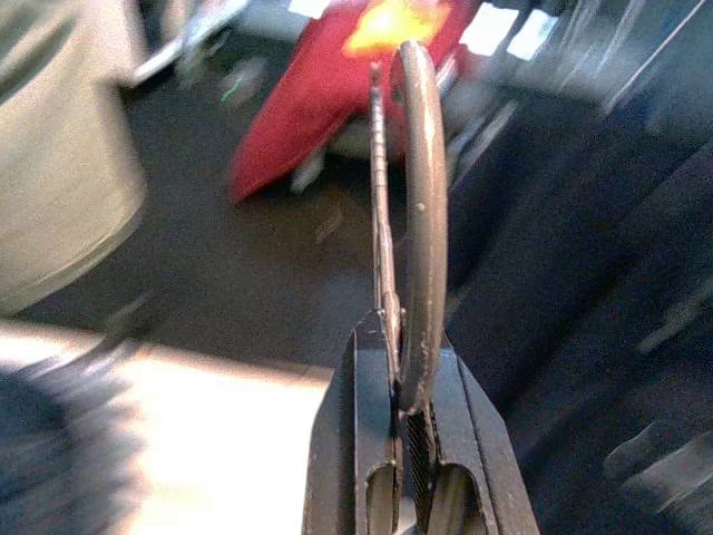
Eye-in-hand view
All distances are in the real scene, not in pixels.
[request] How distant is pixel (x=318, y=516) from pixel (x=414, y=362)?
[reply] 2.5 centimetres
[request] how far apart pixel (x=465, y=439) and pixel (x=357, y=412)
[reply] 1.7 centimetres
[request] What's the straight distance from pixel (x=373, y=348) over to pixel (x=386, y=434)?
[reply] 1.8 centimetres
